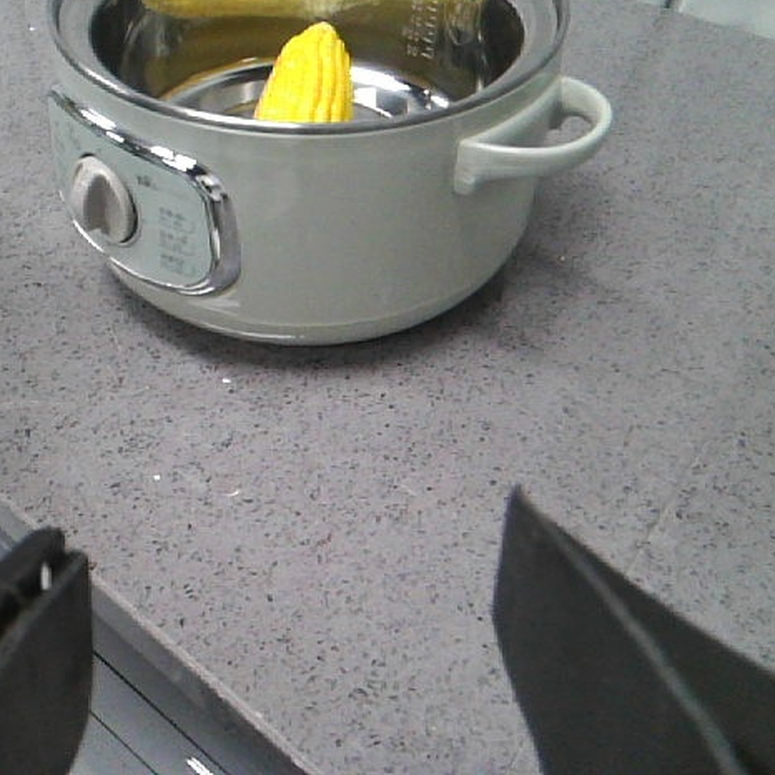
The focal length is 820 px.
1. how much to nudge the hand left or right for the pot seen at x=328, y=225
Measure in mm. Just the number. Count right as positive.
18
2. How much further along its pointing direction must the tool tip go to reach the level of the yellow corn? Measure in mm. Just the number.
344
3. tcp to the pot along the approach axis, how far
Measure in mm. Just the number.
233
